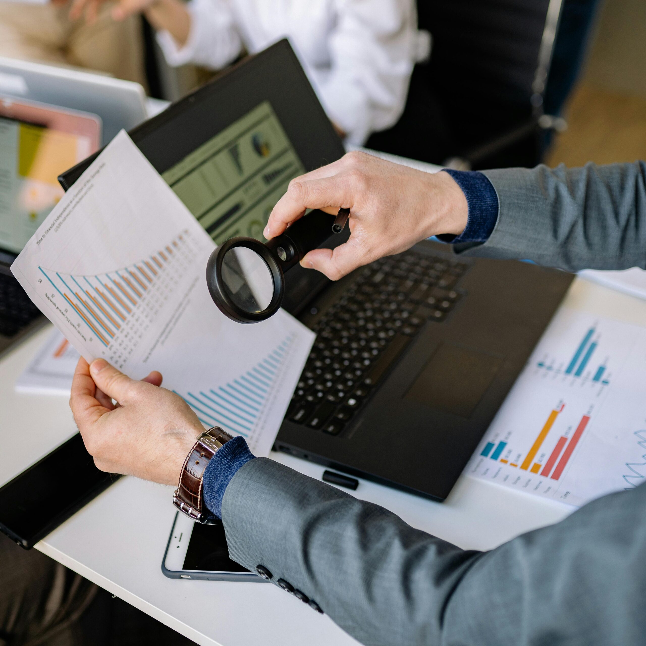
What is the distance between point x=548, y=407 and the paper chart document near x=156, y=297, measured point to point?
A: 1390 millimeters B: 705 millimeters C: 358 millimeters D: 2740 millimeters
C
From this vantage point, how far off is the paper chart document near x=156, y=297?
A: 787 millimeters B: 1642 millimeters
A
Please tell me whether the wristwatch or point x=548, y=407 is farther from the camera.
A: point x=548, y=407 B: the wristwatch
A
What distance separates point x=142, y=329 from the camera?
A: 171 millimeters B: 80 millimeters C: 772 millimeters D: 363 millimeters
C
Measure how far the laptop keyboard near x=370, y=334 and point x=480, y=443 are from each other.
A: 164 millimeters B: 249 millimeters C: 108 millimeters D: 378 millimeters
A
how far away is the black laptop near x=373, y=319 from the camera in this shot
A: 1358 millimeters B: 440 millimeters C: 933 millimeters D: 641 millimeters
C
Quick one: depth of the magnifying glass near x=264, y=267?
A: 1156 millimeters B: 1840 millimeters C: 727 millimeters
C
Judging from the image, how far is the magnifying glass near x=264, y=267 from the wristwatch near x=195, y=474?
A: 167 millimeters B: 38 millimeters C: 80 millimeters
A
